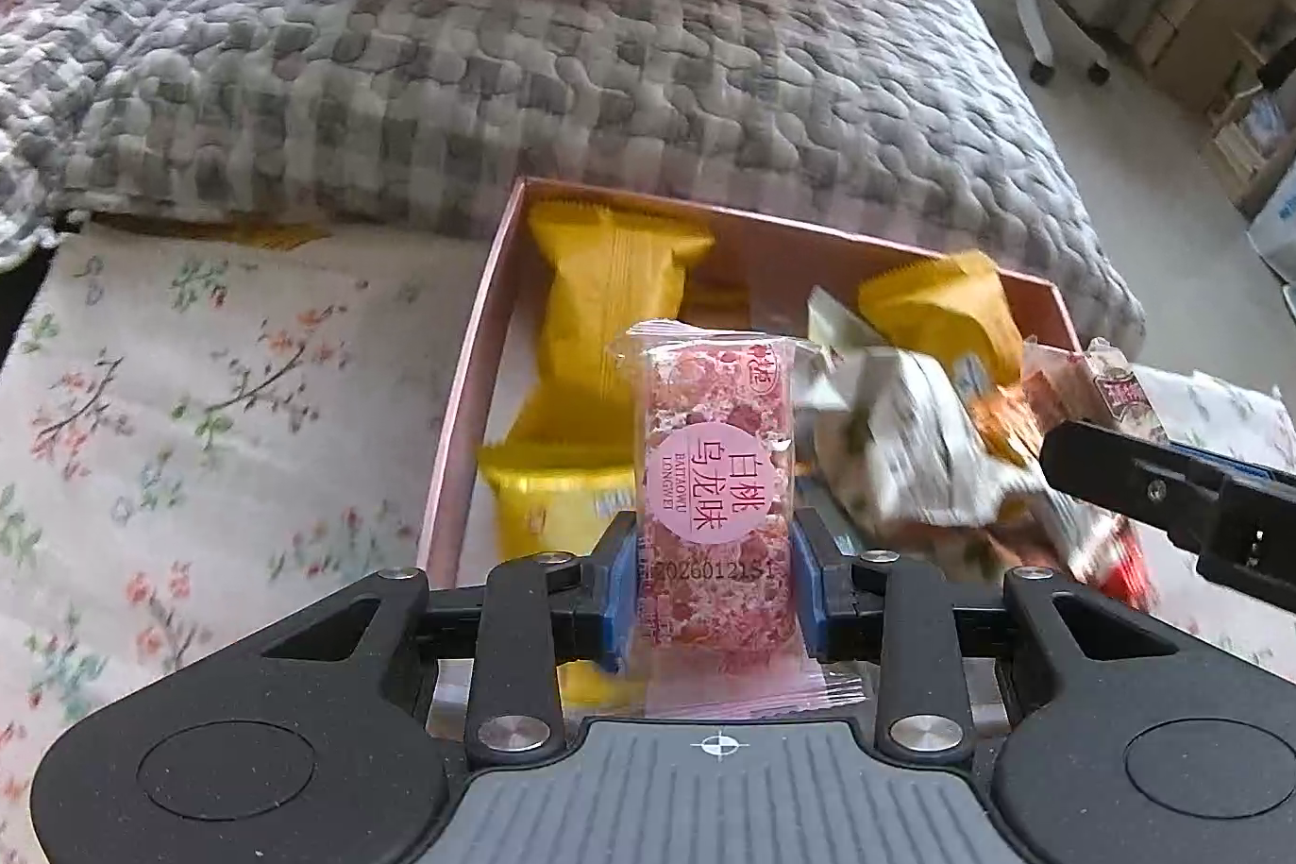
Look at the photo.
depth from camera, the box near <780, 262> vs the floral cloth near <203, 445>: farther
For the grey quilted cushion near <366, 65> to be centred across the width of the image, it must move to the right.
If the grey quilted cushion near <366, 65> were picked up and set down at the box near <780, 262>, it would have traveled across the image to the right.
